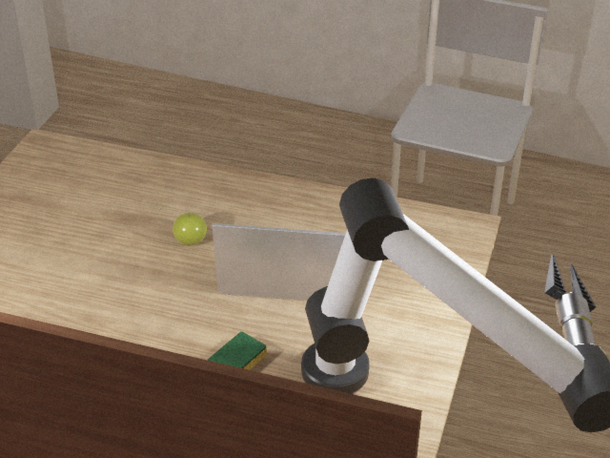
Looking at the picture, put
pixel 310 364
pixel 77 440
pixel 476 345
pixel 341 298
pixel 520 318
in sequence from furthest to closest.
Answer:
pixel 476 345 > pixel 310 364 > pixel 341 298 > pixel 520 318 > pixel 77 440

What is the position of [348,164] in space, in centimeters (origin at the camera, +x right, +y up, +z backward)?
(18.2, 27.0, -448.1)

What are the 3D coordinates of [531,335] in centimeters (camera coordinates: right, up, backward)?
(40.7, -19.1, -191.8)

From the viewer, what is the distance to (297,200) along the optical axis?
2.723m

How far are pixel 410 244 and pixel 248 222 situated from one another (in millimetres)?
769

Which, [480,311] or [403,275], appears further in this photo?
[403,275]

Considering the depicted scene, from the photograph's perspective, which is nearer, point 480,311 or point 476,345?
point 480,311

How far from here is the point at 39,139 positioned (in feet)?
9.627

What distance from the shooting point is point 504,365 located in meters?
3.574

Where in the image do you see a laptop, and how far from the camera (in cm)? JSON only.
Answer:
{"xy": [274, 260], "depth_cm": 234.9}

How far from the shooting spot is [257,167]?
14.636 ft

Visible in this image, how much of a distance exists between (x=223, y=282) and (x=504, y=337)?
0.734 m

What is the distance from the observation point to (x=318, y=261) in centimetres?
233.6

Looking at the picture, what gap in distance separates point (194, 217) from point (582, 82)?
2289 millimetres

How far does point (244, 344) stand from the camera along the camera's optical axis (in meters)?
2.278

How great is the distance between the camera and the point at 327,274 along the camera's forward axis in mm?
2360

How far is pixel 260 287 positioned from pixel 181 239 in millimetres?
257

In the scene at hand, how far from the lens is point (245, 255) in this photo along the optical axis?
92.41 inches
